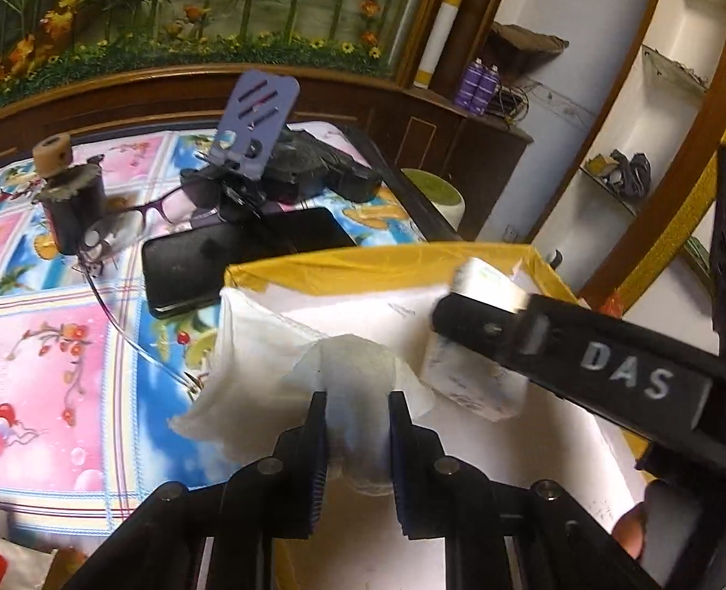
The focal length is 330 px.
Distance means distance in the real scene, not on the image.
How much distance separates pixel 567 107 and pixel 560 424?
55.78 inches

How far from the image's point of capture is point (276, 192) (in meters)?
0.281

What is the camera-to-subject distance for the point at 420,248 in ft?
0.703

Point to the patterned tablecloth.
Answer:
(48, 362)

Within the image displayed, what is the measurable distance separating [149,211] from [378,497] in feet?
0.919

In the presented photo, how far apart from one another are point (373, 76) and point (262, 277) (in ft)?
3.875

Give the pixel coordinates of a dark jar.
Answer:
[70,205]

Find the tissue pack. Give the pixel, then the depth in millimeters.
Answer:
[471, 384], 140 millimeters

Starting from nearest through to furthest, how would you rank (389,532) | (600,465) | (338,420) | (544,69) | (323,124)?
(338,420) < (389,532) < (600,465) < (323,124) < (544,69)

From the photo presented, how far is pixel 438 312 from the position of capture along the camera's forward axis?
0.459ft

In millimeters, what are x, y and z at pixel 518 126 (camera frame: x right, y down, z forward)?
(712, -782, 1270)

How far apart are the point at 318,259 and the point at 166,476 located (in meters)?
0.143

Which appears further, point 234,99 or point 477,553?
point 234,99

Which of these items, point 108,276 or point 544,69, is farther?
point 544,69

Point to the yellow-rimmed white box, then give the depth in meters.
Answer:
[384,270], 0.212 meters

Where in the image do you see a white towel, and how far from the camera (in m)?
(276, 362), 0.129 m

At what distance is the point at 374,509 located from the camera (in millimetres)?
137

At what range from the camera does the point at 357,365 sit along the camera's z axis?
116 mm

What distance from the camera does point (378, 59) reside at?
99.8 centimetres

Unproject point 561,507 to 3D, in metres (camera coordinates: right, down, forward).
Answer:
(0.046, 0.048, 0.055)

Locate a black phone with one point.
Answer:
[243, 259]

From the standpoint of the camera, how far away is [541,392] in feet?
0.663

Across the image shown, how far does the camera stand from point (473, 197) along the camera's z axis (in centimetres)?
141.9
